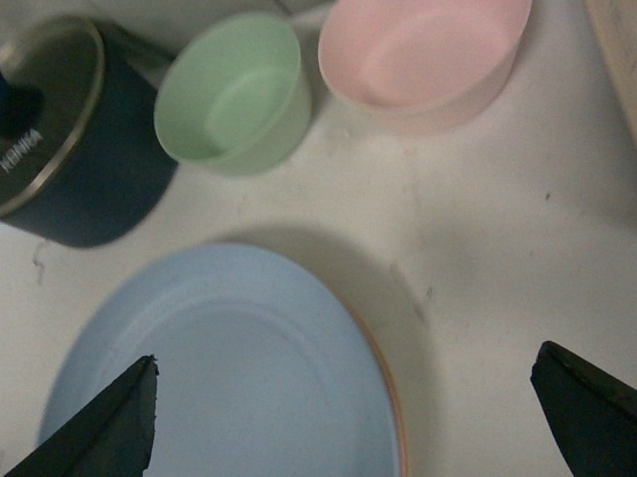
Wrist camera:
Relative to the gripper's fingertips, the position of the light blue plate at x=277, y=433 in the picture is lower.
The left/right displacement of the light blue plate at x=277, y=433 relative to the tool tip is 15 mm left.
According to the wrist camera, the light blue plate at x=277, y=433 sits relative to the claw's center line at 143 mm down.
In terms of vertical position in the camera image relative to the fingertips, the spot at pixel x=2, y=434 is further down.
